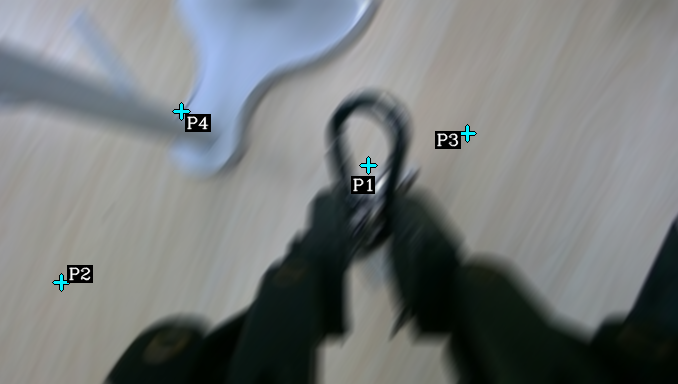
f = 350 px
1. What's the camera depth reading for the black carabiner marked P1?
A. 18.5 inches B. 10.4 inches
B
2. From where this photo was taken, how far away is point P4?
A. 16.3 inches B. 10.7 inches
B
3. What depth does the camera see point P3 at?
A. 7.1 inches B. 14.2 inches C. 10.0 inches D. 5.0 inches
C
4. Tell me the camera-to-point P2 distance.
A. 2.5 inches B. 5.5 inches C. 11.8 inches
C
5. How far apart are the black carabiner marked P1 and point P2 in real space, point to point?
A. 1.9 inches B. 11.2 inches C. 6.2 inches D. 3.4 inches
B
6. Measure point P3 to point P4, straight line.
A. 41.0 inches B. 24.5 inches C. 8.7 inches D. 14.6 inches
C
